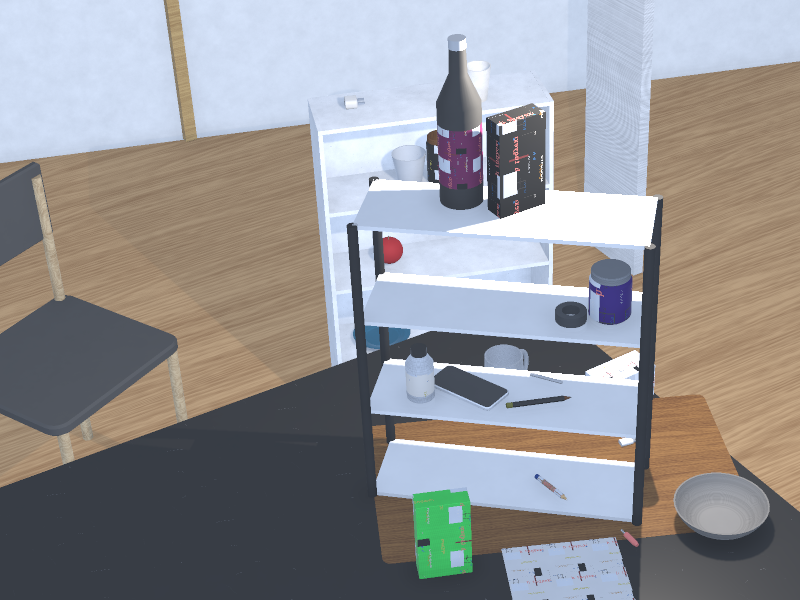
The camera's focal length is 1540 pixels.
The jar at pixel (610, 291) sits two hundred sixty-three centimetres from the camera.
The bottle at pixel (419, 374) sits two hundred eighty centimetres from the camera.
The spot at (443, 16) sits five hundred sixty-six centimetres from the camera.
